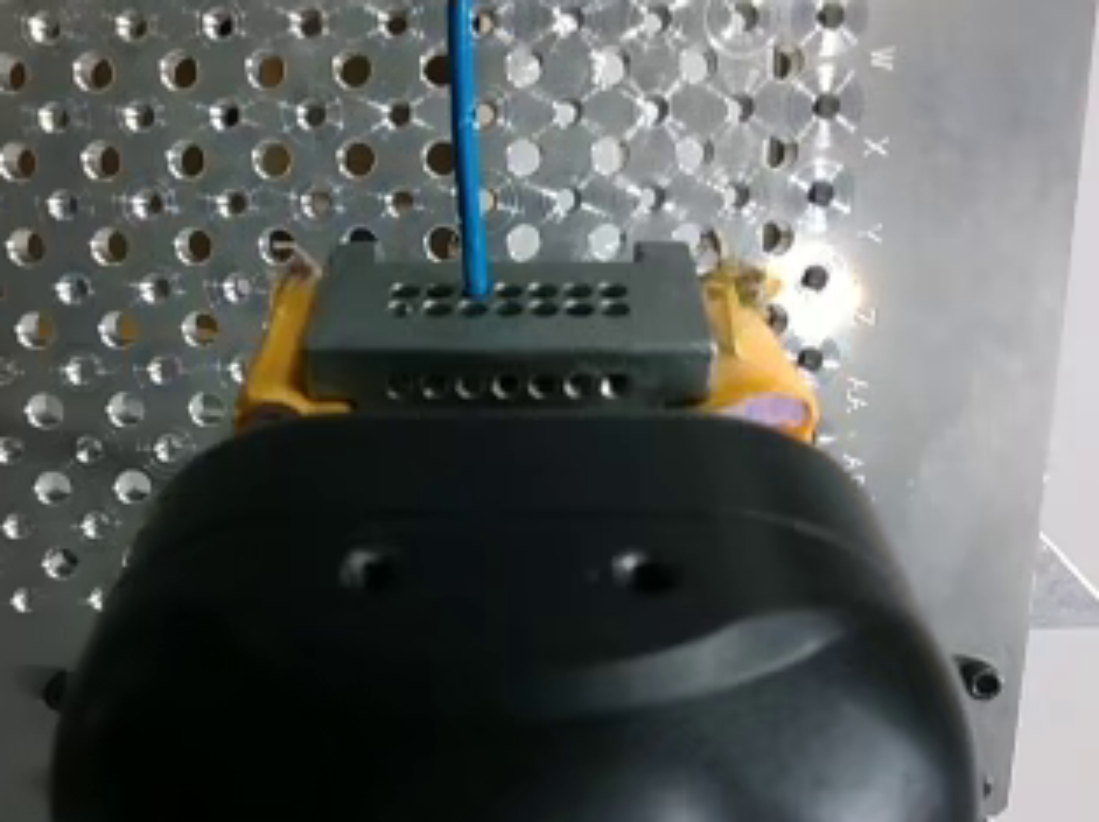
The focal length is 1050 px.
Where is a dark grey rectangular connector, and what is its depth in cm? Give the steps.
Position in the image: (589, 334)
Opposite edges: (309, 327), (708, 327)
Size in the image = 708 - 309 = 399 px
Physical size ~ 4.7 cm
Distance = focal length * physical size / size in the image = 1050 * 4.7 / 399 = 12.4 cm
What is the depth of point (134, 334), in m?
0.260
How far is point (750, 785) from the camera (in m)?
0.068
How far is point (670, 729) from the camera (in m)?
0.068
